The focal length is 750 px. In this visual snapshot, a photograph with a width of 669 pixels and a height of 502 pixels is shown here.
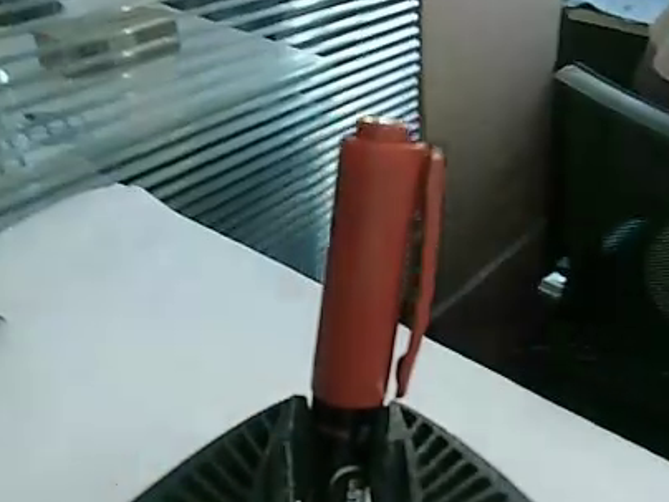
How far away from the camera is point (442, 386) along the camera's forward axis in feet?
1.94

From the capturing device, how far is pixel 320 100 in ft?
3.47

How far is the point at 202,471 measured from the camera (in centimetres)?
11.1

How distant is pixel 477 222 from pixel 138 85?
2.439 feet

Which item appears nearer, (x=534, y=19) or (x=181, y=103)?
(x=181, y=103)

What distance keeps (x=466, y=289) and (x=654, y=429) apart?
666 mm

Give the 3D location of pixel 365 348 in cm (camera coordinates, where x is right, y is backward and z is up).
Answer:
(0.5, -12.9, -1.7)

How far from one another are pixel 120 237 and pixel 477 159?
2.469 feet

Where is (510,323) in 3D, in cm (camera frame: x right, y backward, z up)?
(37.7, -159.6, -15.6)

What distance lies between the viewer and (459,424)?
1.828ft

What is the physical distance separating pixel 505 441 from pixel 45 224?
48.2cm

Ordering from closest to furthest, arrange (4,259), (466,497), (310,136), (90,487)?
(466,497) < (90,487) < (4,259) < (310,136)

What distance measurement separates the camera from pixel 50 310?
0.64 meters

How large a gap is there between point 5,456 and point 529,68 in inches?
42.27

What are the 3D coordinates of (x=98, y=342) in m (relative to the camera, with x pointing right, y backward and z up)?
(-0.191, -0.611, -0.074)

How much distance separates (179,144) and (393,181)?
2.661 feet

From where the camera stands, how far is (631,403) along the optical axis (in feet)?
2.72

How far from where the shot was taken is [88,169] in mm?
814

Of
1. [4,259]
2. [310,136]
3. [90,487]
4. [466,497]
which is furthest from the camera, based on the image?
[310,136]

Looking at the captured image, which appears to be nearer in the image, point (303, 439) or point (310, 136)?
point (303, 439)

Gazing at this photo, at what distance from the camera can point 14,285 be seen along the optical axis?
66.1cm

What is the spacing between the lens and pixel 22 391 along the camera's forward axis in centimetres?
56.0

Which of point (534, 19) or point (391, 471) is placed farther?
point (534, 19)
